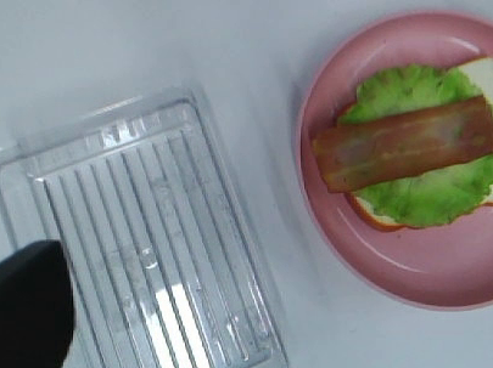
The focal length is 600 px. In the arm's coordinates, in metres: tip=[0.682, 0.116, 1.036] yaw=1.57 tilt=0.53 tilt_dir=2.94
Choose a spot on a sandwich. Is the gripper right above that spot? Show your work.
Sandwich: at (425, 151)
Going straight down, the gripper lands at: (246, 230)
Gap right in the picture ≈ 0.120 m
Gap up in the picture ≈ 0.055 m
Picture right, in the arm's axes = (cos(yaw), sin(yaw)) = (cos(1.57), sin(1.57)) = (0.001, 1.000)
Picture up, in the arm's axes = (-sin(yaw), cos(yaw)) = (-1.000, 0.001)
Move = gap right × picture right + gap up × picture up = 0.120 × (0.001, 1.000) + 0.055 × (-1.000, 0.001) = (-0.055, 0.120) m
New position = tip + move = (0.682, 0.116) + (-0.055, 0.120) = (0.627, 0.236) m
Distance to move = √((-0.055)² + 0.120²) = 0.132 m
Lined up (within 0.02 m)? 0.132 ≥ 0.02, so no
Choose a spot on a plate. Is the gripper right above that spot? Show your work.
Plate: at (474, 261)
Going straight down, the gripper lands at: (246, 230)
Gap right in the picture ≈ 0.164 m
Gap up in the picture ≈ -0.021 m
Picture right, in the arm's axes = (cos(yaw), sin(yaw)) = (cos(1.57), sin(1.57)) = (0.001, 1.000)
Picture up, in the arm's axes = (-sin(yaw), cos(yaw)) = (-1.000, 0.001)
Move = gap right × picture right + gap up × picture up = 0.164 × (0.001, 1.000) + (-0.021) × (-1.000, 0.001) = (0.021, 0.164) m
New position = tip + move = (0.682, 0.116) + (0.021, 0.164) = (0.703, 0.280) m
Distance to move = √(0.021² + 0.164²) = 0.165 m
Lined up (within 0.02 m)? 0.165 ≥ 0.02, so no
